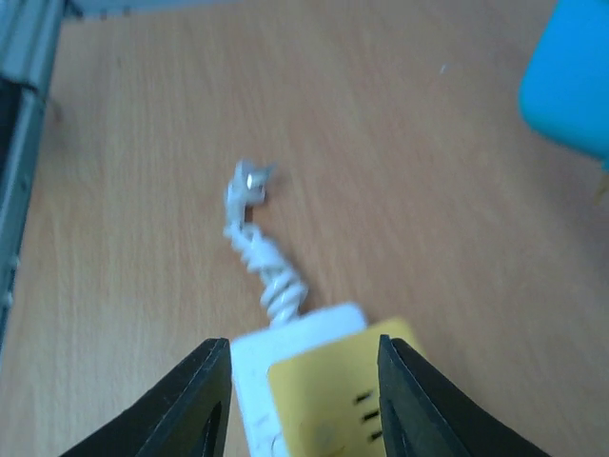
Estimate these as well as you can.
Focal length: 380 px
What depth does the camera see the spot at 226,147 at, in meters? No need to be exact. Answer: 0.33 m.
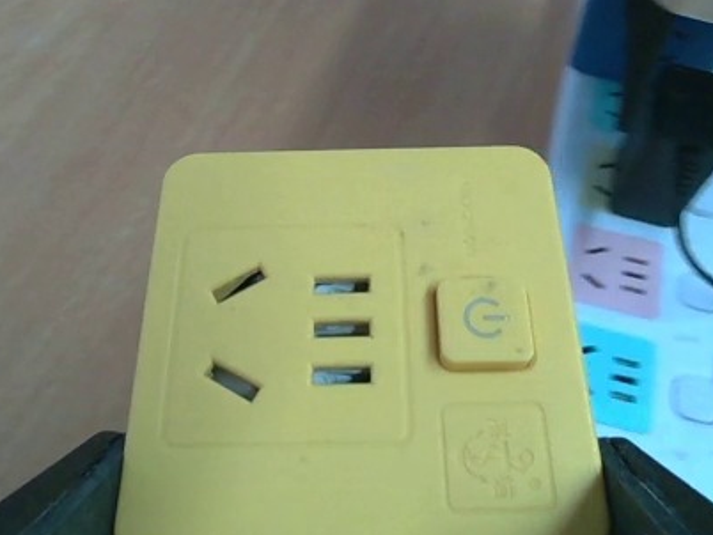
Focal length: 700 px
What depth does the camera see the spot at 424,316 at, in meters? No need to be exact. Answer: 0.09 m.
